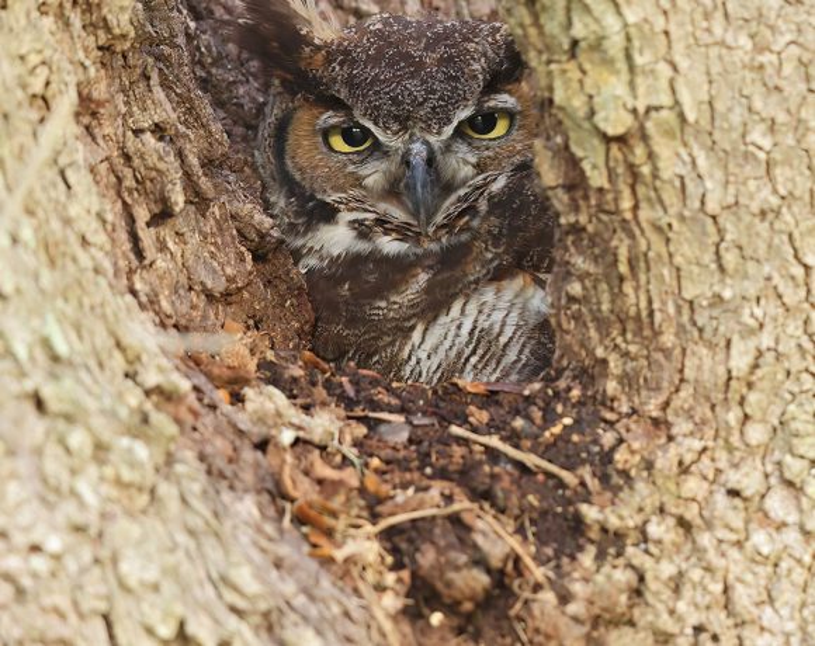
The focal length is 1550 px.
- Depth estimate for the wood chip located at (517, 455), please. In centimeters, please.
= 66.2
- distance from camera to the point at (693, 278) in centimeters?
= 65.0
- distance camera the point at (453, 236)
In centimeters, please.
= 87.4
- From the camera, how far is the point at (751, 183) in centimeters?
= 64.2
- How far away from the viewer does the point at (665, 502) sit in centimeters?
= 65.4
- If you stretched a string from the point at (751, 183) straight to the wood chip located at (517, 455), how long would it be in centimeters?
= 15.0
